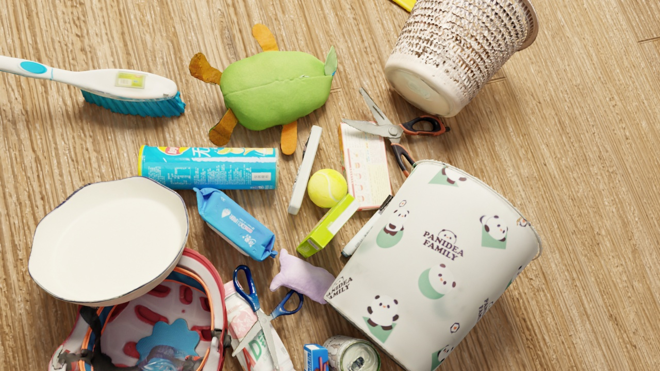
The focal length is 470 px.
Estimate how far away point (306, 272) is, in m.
0.727
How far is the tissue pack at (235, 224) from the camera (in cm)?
72.6
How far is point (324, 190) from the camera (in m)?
0.749
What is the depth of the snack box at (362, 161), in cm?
82.2
